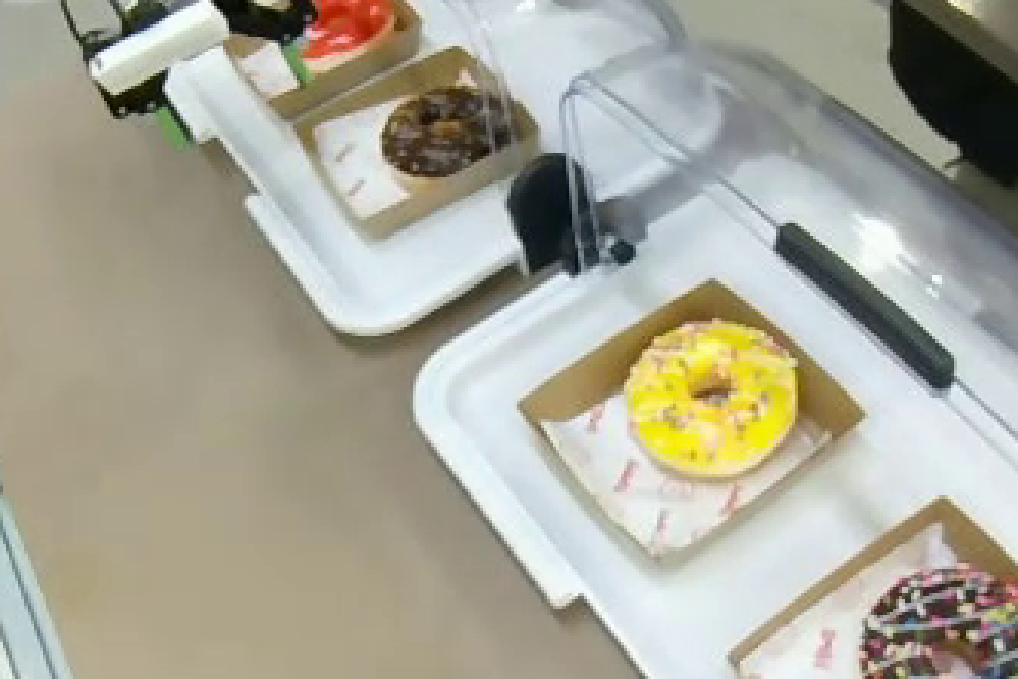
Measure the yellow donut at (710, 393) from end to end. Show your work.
True size ≈ 9.3 cm
Endpoints: (625, 400), (796, 400)
Apparent size = 796 - 625 = 171 px
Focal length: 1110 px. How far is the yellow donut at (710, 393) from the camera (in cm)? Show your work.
Depth = focal length × true size / apparent size = 1110 × 9.3 / 171 = 60.4 cm
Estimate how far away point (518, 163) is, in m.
0.717
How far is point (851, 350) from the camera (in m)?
0.609
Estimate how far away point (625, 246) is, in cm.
63.0
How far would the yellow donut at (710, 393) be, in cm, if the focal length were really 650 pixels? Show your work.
Depth = focal length × true size / apparent size = 650 × 9.3 / 171 = 35.4 cm
